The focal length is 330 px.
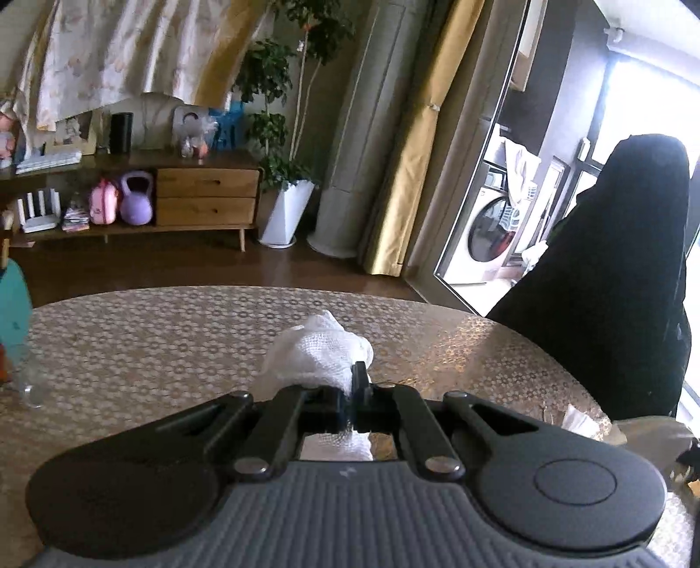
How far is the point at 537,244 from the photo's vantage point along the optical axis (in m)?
2.434

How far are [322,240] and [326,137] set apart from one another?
0.598 meters

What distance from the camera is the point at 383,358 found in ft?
1.865

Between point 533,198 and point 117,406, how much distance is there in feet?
8.291

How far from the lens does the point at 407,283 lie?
188.0cm

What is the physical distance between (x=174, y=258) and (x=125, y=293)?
3.490 feet

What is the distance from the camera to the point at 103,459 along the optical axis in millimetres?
51

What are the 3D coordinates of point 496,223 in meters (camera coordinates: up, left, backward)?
(0.446, -0.977, -1.945)

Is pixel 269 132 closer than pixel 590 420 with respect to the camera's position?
No

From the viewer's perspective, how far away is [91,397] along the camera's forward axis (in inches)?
13.05

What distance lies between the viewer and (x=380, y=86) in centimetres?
136.9

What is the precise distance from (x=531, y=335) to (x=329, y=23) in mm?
1595

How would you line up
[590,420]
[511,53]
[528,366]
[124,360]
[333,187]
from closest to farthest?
[124,360] < [590,420] < [528,366] < [511,53] < [333,187]

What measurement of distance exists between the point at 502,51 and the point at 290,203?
1376mm

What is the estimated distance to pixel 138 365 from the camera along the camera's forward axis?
0.408m

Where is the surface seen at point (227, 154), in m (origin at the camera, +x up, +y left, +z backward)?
(0.720, 0.626, -1.533)

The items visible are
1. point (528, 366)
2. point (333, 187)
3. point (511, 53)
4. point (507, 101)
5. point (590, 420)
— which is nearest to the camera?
point (590, 420)

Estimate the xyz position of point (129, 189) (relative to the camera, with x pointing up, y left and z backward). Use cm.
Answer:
(48.2, 102.6, -124.7)

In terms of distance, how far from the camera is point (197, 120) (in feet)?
4.316

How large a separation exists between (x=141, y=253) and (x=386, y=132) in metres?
1.394

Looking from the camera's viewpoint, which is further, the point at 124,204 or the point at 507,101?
the point at 507,101

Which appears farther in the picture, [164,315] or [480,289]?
[480,289]

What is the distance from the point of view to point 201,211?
56.68 inches
